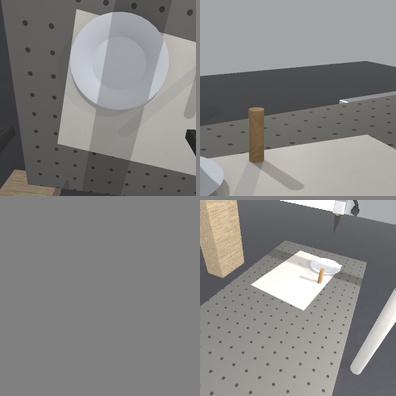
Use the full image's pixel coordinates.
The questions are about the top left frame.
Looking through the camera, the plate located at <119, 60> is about 31 cm away.
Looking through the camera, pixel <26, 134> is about 42 cm away.
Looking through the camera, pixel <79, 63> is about 32 cm away.
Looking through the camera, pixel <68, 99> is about 37 cm away.
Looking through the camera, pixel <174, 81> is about 32 cm away.
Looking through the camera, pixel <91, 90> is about 34 cm away.
